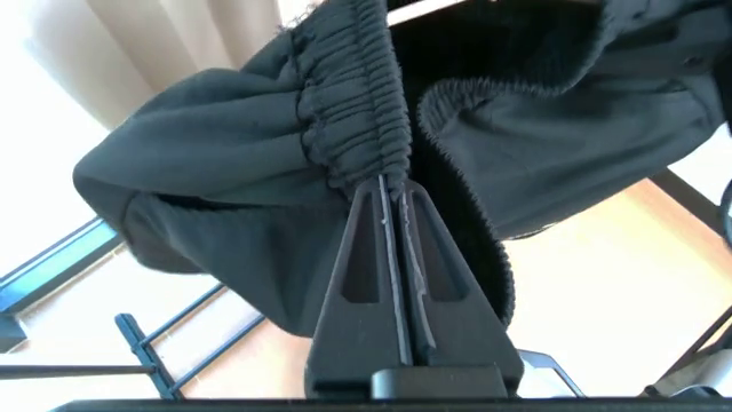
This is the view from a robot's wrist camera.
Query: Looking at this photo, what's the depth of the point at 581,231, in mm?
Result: 1382 mm
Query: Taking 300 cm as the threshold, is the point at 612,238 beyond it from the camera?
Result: no
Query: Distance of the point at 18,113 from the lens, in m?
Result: 0.757 m
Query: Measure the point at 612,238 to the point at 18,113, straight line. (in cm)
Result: 176.4 cm
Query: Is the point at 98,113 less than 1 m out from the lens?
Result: yes
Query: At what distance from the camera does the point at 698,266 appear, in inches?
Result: 52.8 in
